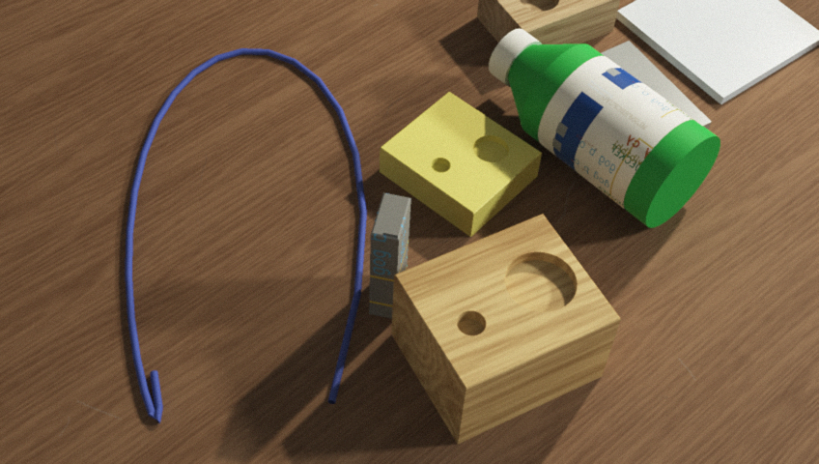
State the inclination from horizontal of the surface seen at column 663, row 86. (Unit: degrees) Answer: approximately 0°
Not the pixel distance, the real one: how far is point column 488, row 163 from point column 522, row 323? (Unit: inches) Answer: approximately 4.9 inches
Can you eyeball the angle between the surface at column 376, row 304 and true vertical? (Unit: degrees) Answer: approximately 0°
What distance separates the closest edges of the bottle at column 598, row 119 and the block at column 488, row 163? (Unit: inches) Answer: approximately 0.2 inches
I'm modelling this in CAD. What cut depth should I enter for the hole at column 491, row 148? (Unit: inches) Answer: approximately 0.2 inches
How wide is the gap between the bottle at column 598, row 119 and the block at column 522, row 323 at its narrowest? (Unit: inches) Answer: approximately 2.2 inches
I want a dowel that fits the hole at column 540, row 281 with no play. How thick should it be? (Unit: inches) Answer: approximately 1.3 inches
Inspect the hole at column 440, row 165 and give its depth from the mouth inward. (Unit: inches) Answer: approximately 0.2 inches
